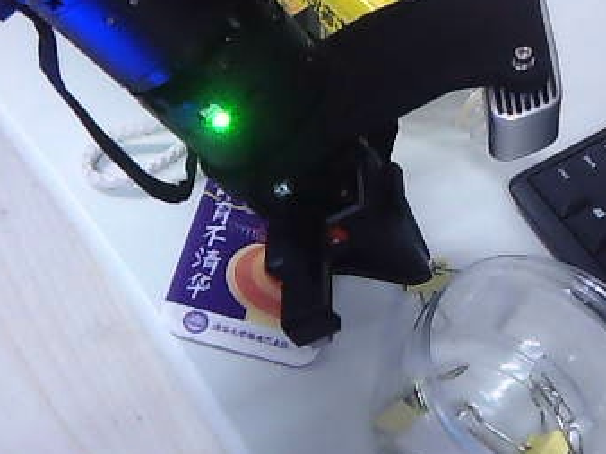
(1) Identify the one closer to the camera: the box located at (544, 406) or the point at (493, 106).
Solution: point at (493, 106)
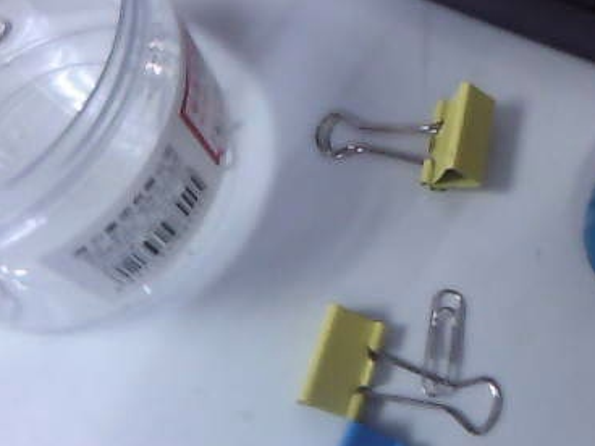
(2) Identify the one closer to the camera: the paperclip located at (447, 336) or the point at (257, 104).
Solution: paperclip located at (447, 336)
